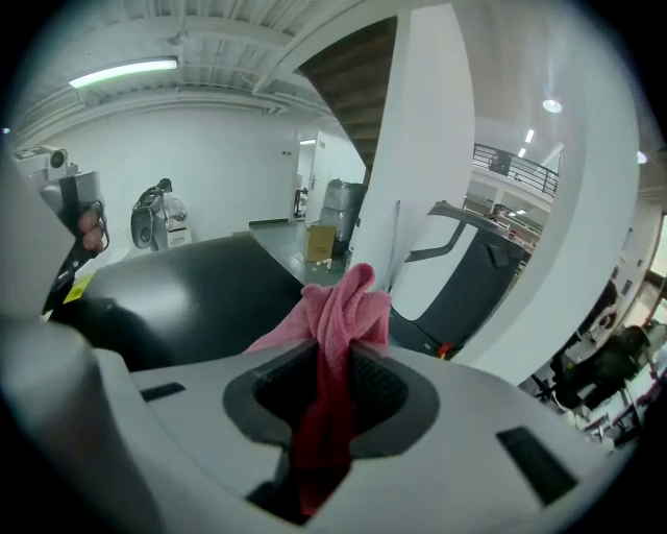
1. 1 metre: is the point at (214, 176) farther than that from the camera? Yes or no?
Yes
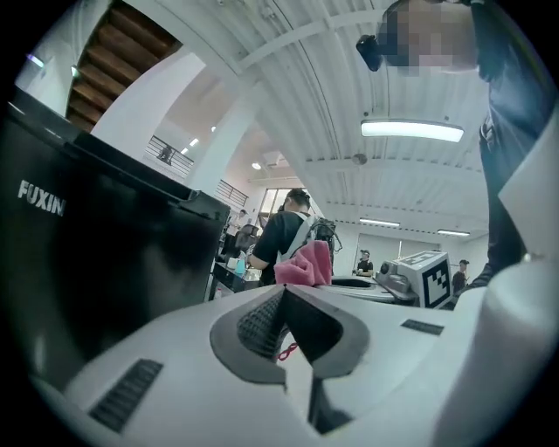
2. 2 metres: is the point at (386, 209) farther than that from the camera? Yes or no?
Yes
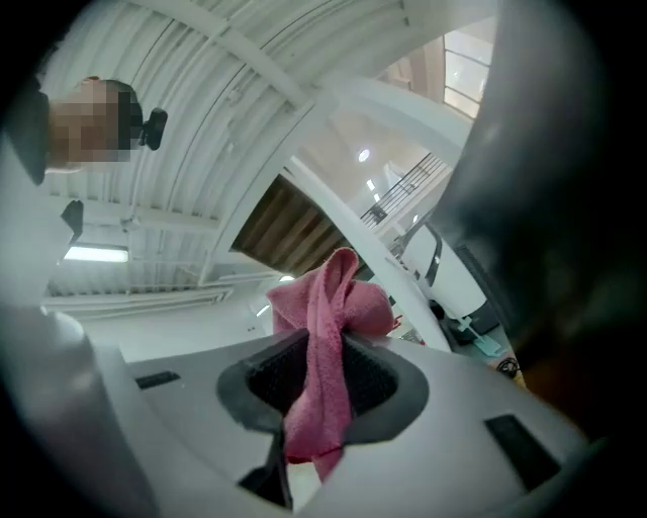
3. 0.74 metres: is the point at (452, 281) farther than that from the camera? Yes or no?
Yes
